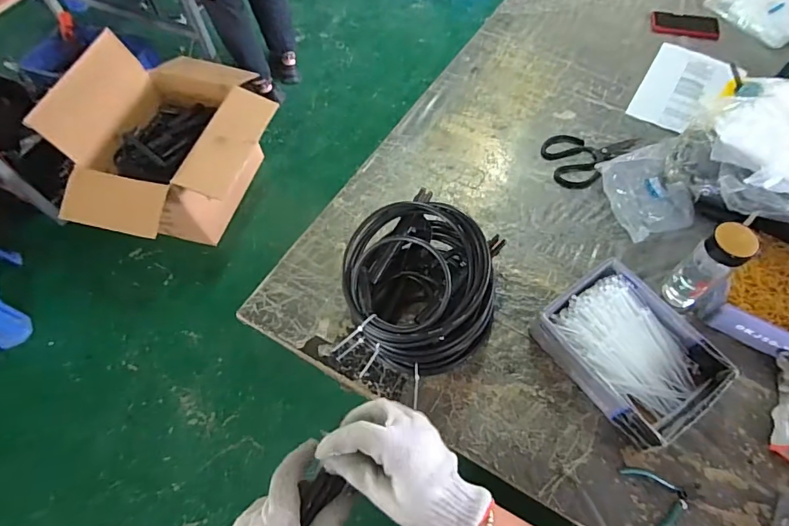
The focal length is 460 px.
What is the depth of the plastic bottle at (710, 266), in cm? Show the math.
Opposite edges: (671, 305), (750, 228)
Physical size ≈ 17.9 cm
Size in pixels = √((750 − 671)² + (305 − 228)²) = 110 px
Depth = focal length × physical size ÷ size in pixels = 460 × 17.9 ÷ 110 = 74.9 cm
